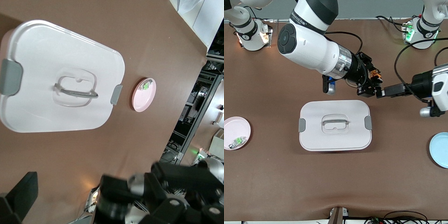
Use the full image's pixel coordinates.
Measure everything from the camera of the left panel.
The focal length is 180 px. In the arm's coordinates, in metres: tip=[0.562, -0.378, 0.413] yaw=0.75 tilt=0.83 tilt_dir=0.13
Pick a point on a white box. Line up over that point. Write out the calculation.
White box: pixel (61, 77)
Spot straight below the gripper: (1, 94)
Offset right in the image ≈ 0.129 m
Offset up in the image ≈ 0.004 m
Image right, in the arm's axes = (cos(yaw), sin(yaw)) = (cos(0.75), sin(0.75)) = (0.732, 0.682)
Image up, in the arm's axes = (-sin(yaw), cos(yaw)) = (-0.682, 0.732)
Move = offset right × image right + offset up × image up = 0.129 × (0.732, 0.682) + 0.004 × (-0.682, 0.732) = (0.092, 0.091) m
New position = tip + move = (0.562, -0.378) + (0.092, 0.091) = (0.654, -0.287) m
Distance to move = √(0.092² + 0.091²) = 0.129 m
Lined up already (within 0.02 m)? 0.129 ≥ 0.02, so no
